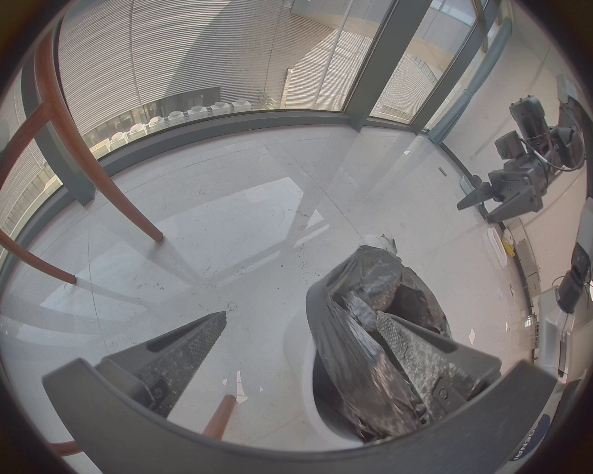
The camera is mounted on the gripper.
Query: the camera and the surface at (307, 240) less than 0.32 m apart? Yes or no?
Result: no
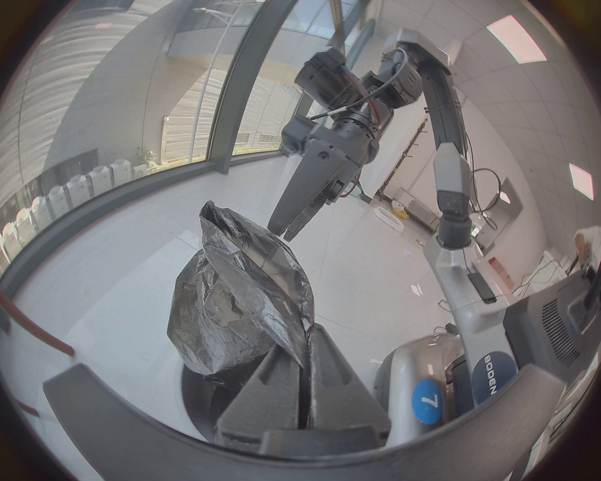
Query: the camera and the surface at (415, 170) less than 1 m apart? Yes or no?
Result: no
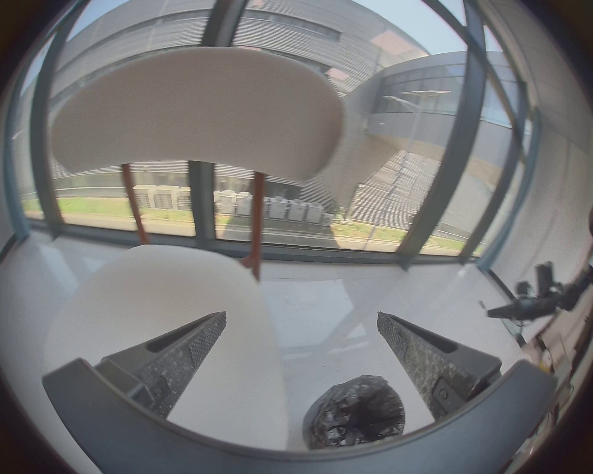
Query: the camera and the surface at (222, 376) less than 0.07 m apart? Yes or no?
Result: no
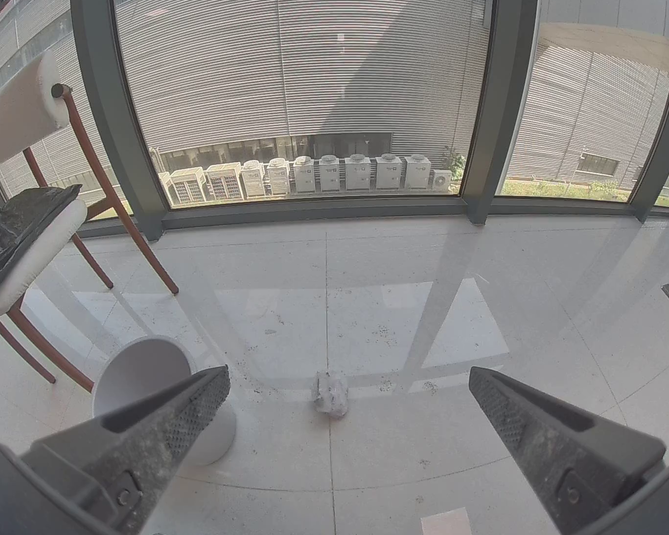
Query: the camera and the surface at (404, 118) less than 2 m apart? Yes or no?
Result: yes
